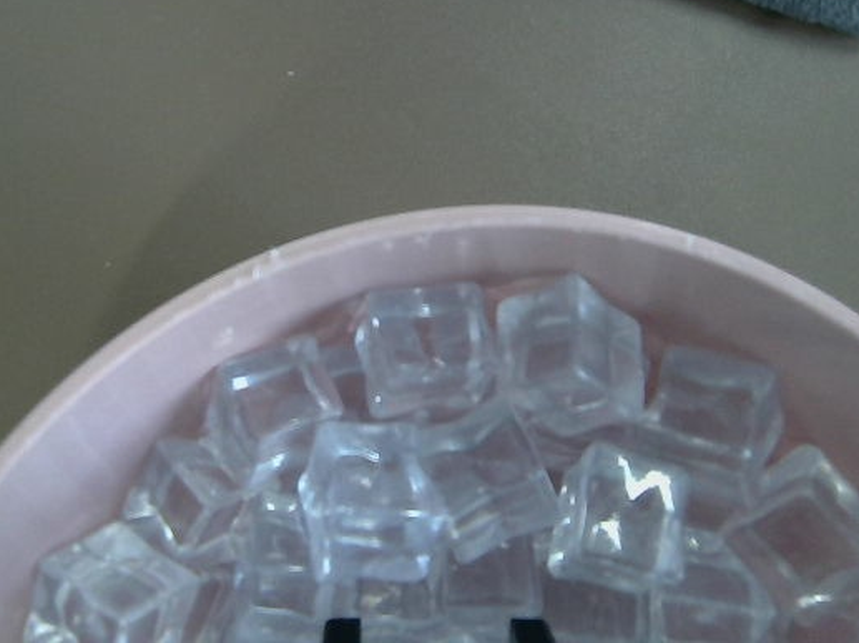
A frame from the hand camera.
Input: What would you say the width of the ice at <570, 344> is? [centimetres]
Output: 2.7 centimeters
